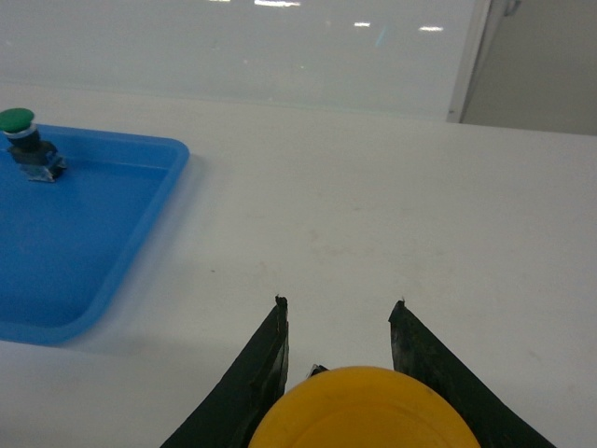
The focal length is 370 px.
Input: Determine whether the green button at pixel (17, 120) is positioned farther from the camera than pixel (430, 343).
Output: yes
Input: What distance is the yellow button at pixel (364, 411) from the camera at in meters? Just the number.
Output: 0.062
Input: Does pixel (222, 222) fall at a range of less than 0.5 m from the camera?
Output: yes
Input: Tell me the distance between the yellow button at pixel (364, 411) and the green button at pixel (17, 120). Report lengths in meters. Just the number.
Output: 0.460
